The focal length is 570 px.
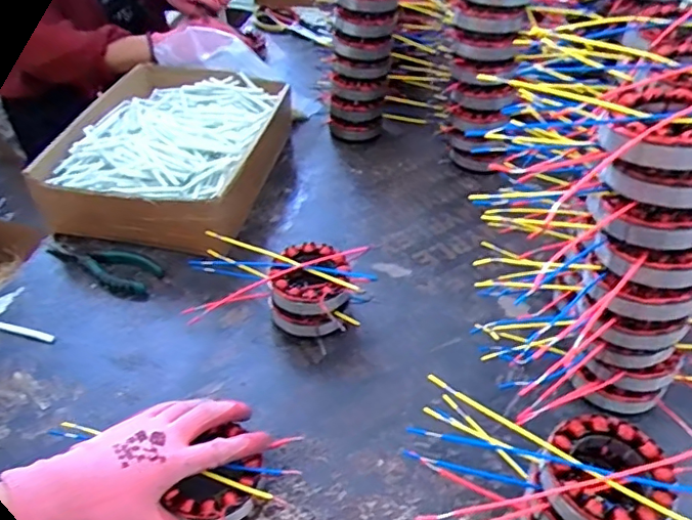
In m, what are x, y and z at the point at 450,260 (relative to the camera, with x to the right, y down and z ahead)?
(0.129, 0.001, 0.704)

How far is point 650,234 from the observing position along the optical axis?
408 mm

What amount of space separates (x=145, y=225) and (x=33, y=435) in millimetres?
259

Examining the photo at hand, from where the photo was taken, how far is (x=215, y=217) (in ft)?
2.212

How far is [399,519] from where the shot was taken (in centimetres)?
46.9

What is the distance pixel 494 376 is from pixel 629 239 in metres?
0.215

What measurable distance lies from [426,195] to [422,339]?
272mm

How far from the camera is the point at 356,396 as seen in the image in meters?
0.554

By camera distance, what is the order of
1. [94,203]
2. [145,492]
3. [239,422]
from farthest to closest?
[94,203], [239,422], [145,492]

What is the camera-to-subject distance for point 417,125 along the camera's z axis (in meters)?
0.888

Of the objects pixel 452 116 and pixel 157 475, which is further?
pixel 452 116

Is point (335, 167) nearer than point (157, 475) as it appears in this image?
No

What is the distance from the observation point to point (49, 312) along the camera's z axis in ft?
2.067

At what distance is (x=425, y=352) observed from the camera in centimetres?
59.7

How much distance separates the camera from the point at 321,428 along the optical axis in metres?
0.527

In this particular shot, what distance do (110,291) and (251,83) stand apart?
1.265 ft

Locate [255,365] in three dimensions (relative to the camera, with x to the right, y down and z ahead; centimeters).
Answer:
(-9.2, 10.8, 58.4)

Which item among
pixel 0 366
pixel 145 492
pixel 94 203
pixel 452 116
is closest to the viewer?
pixel 145 492

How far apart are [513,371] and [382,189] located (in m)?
0.342

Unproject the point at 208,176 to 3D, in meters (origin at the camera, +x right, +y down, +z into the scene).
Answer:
(-0.169, -0.102, 0.701)

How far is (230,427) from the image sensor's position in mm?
499

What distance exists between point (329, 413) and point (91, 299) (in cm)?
31.3

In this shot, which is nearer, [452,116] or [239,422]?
[239,422]
